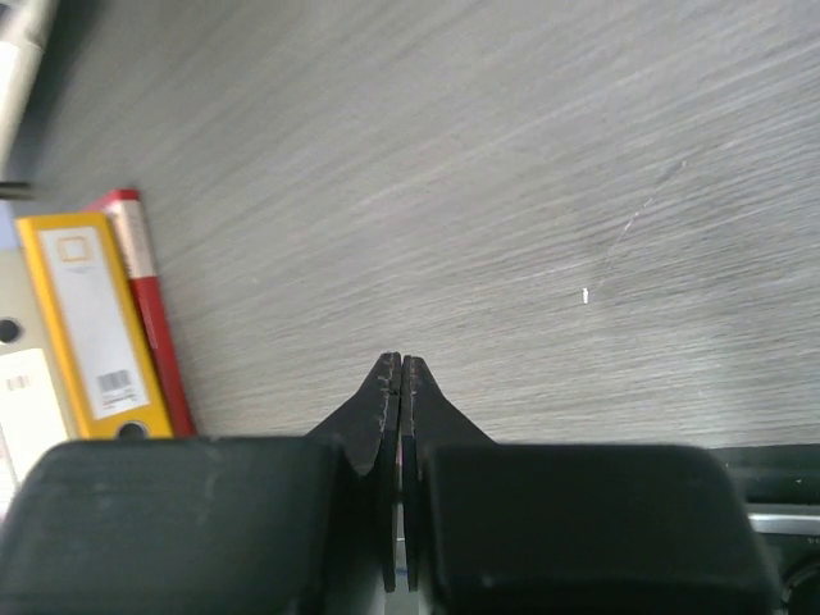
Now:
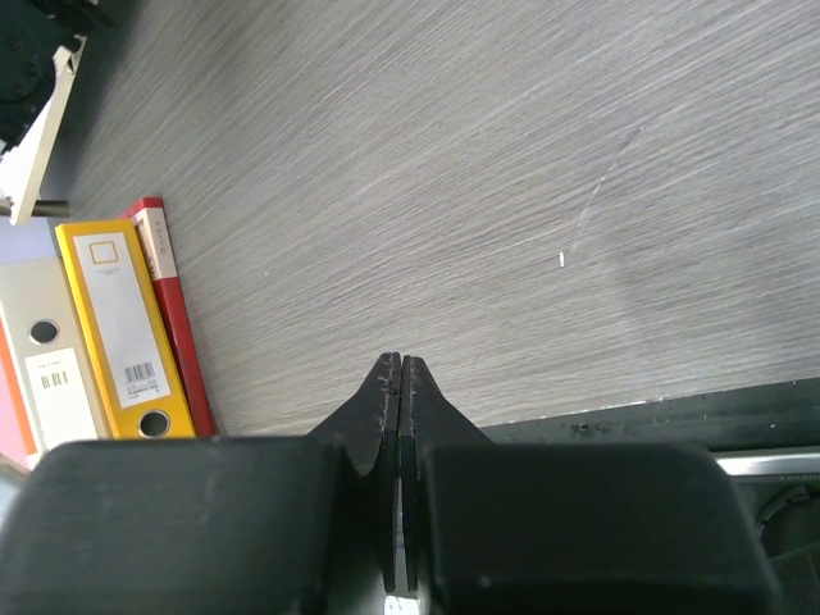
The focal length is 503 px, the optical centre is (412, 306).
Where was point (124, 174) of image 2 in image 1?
[95, 159]
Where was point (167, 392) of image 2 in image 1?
[145, 402]
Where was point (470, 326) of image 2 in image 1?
[481, 356]
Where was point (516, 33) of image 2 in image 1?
[548, 45]
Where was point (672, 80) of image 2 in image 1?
[722, 113]
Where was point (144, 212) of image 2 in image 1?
[118, 205]
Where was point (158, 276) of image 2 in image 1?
[134, 274]
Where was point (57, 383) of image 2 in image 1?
[23, 386]
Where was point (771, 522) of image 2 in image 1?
[800, 588]
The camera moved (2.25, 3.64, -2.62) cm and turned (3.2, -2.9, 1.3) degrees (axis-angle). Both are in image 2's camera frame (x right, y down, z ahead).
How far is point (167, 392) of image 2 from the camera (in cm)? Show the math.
In image 1: (145, 402)
Lens distortion: small
Without the rotation = (145, 402) rotated by (-3.2, 2.9, -1.3) degrees = (176, 434)
Shift in y = 434 − 392 = 42 px
Pixels from centre = 434 − 306 = 128 px
Depth = (focal length × move down − pixels from centre × move ahead) ÷ shift = (503 × 3.64 − 128 × (-2.62)) ÷ 42 = (1830.92 − (-335.36)) ÷ 42 = 2166.28 ÷ 42 = 51.6 cm
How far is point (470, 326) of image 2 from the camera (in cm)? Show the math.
In image 1: (481, 356)
Lens distortion: small
Without the rotation = (481, 356) rotated by (-3.2, 2.9, -1.3) degrees = (509, 383)
Shift in y = 383 − 326 = 57 px
Pixels from centre = 383 − 306 = 77 px
Depth = (focal length × move down − pixels from centre × move ahead) ÷ shift = (503 × 3.64 − 77 × (-2.62)) ÷ 57 = (1830.92 − (-201.74)) ÷ 57 = 2032.66 ÷ 57 = 35.7 cm
